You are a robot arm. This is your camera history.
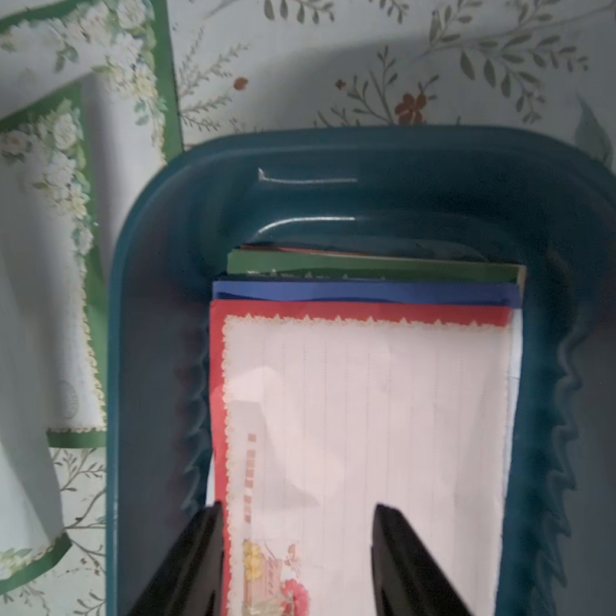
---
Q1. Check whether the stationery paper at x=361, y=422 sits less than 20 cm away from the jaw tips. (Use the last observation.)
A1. Yes.

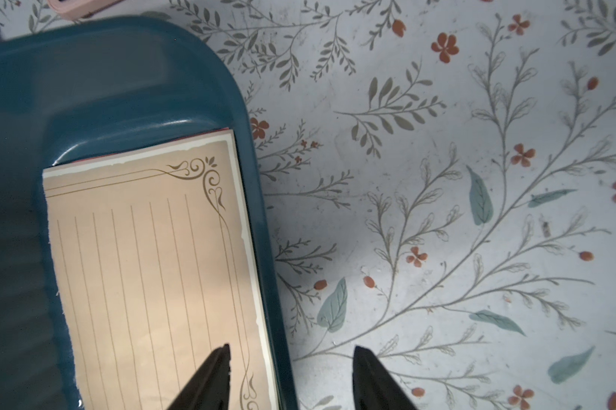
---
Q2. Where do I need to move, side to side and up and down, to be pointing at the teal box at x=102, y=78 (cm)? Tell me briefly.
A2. Jog 10 cm left and 9 cm up.

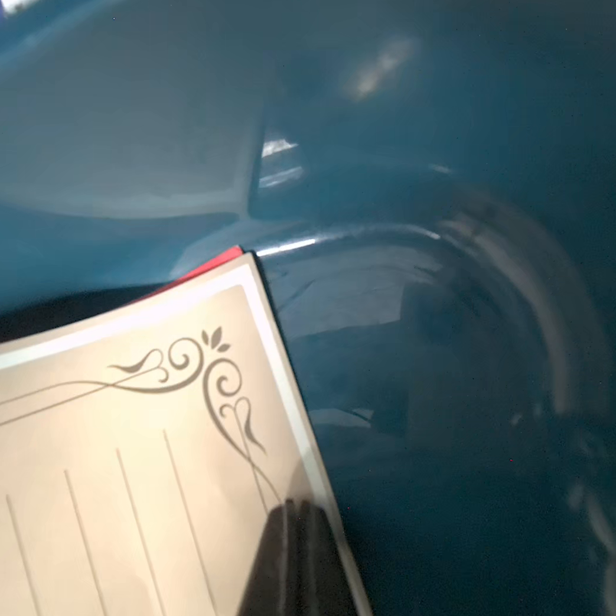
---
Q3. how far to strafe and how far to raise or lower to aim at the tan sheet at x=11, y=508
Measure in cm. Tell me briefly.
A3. Approximately 6 cm left and 1 cm up.

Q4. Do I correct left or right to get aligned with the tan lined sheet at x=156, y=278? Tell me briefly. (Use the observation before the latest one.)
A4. Looks like left.

